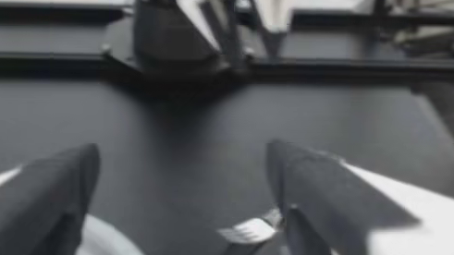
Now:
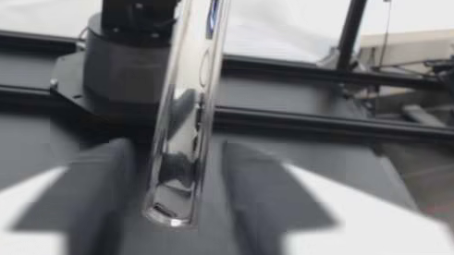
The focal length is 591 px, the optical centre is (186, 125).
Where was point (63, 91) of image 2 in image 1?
[116, 55]
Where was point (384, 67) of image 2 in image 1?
[420, 8]
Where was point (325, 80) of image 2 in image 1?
[362, 26]
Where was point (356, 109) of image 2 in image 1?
[394, 51]
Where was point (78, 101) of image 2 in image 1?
[130, 63]
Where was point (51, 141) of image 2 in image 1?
[110, 102]
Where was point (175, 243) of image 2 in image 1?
[227, 183]
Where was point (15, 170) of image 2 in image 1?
[81, 129]
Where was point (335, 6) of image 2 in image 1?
out of view
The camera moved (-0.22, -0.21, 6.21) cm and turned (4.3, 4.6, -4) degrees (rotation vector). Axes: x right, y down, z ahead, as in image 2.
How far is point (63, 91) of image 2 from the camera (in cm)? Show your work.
In image 1: (116, 55)
Lens distortion: small
Without the rotation = (116, 55) rotated by (-4.3, -4.6, 4) degrees = (72, 93)
Parallax in x = 72 - 63 = 9 px, too small to triangulate
Depth by eye ~ 71.4 cm
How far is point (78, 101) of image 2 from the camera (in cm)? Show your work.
In image 1: (130, 63)
Lens distortion: small
Without the rotation = (130, 63) rotated by (-4.3, -4.6, 4) degrees = (85, 102)
Parallax in x = 85 - 78 = 7 px, too small to triangulate
Depth by eye ~ 69.8 cm
